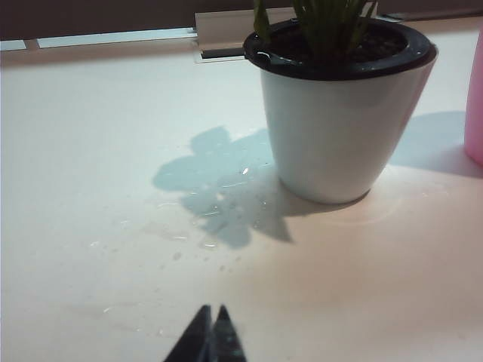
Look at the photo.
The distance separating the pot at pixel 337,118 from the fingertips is seventeen centimetres.
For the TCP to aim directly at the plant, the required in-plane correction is six centimetres to the right and six centimetres up.
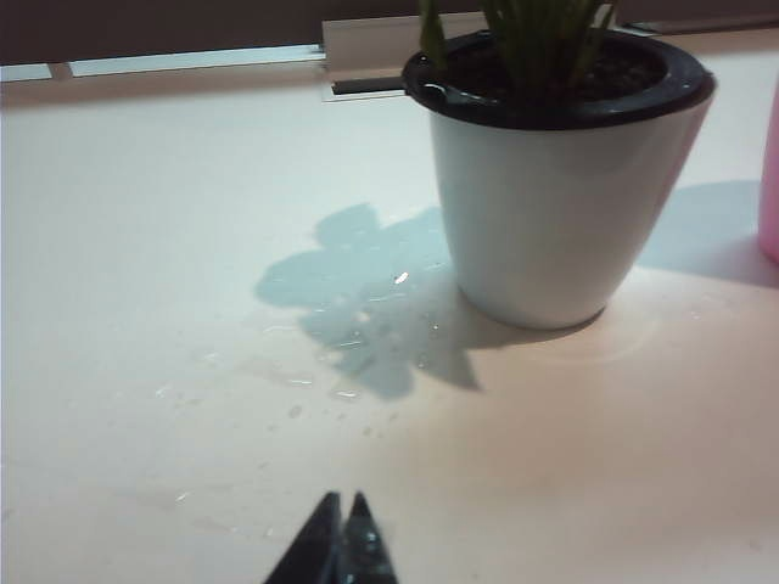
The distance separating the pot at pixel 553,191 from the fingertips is seventeen centimetres.
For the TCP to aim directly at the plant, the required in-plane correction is seven centimetres to the right and six centimetres up.
